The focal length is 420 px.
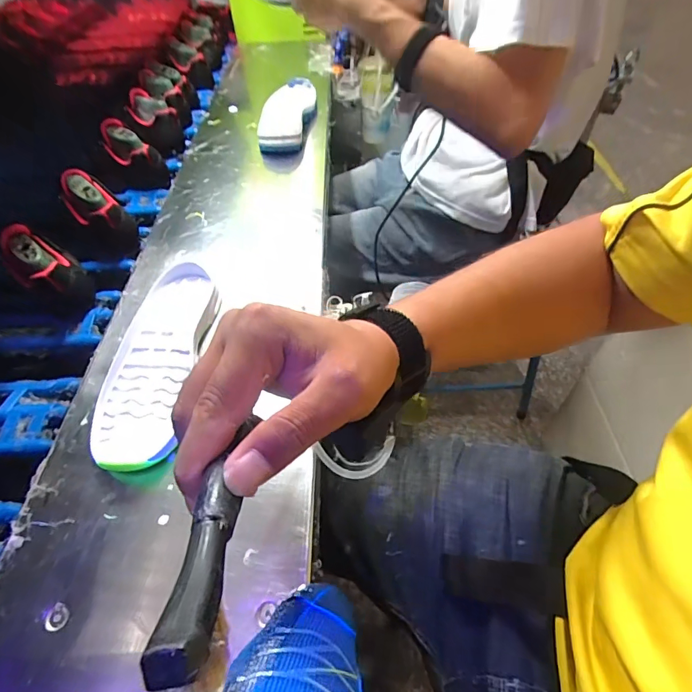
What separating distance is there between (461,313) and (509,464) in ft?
0.86

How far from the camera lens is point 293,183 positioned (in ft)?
2.36

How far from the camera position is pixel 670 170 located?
1.73 metres

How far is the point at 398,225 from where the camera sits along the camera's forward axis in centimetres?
77.0

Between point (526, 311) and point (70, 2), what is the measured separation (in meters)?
1.49

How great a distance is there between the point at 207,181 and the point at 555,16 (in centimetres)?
51.0

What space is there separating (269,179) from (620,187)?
162.9 cm

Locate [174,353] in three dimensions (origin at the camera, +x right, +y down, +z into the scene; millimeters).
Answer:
(-175, 8, 430)

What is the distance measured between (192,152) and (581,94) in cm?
59.1

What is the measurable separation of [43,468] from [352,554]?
0.32m

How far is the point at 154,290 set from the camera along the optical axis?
1.591 ft

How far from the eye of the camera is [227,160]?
691 mm

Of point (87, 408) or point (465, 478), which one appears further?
point (465, 478)

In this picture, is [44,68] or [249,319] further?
[44,68]

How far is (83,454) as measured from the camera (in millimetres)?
373

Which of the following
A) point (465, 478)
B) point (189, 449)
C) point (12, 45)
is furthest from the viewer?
point (12, 45)

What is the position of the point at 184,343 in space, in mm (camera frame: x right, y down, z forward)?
(-167, -3, 437)

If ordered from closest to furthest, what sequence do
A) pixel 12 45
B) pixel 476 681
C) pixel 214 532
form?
pixel 214 532 → pixel 476 681 → pixel 12 45

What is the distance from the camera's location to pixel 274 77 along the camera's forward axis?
1033 millimetres

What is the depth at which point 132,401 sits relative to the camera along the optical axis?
0.40 meters

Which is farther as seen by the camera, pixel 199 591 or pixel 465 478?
pixel 465 478

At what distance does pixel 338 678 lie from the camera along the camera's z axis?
0.17 metres

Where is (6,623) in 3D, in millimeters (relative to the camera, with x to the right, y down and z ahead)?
(-239, 195, 297)
